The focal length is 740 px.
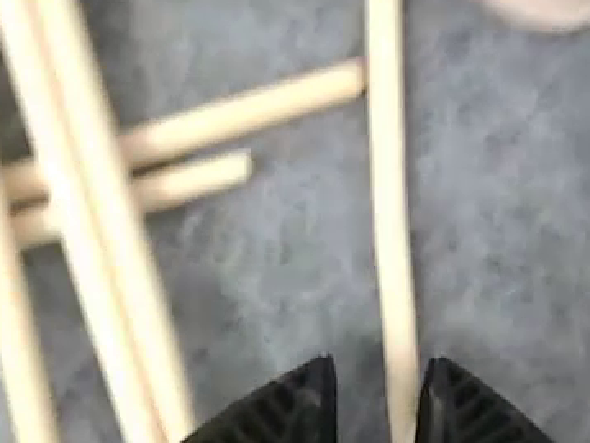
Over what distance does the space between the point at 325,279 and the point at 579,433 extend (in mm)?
56

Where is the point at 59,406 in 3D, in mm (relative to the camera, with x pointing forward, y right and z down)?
(127, -39, 31)

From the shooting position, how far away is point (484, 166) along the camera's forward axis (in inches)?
5.18

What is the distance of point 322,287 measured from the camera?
0.129 meters

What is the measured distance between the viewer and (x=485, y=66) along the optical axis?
13.2 cm

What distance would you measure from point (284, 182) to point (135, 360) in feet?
0.125

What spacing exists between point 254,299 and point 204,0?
0.051 meters

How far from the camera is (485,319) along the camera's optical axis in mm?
131

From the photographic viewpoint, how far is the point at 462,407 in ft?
0.355

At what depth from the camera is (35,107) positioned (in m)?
0.121

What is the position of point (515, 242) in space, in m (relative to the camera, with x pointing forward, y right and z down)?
(0.132, 0.040, 0.004)

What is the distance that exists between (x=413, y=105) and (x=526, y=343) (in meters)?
0.048

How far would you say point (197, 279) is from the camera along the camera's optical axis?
0.128 meters

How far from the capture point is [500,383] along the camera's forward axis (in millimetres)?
131

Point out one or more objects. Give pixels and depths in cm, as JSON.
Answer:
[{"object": "single chopstick", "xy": [389, 235], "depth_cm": 12.7}]
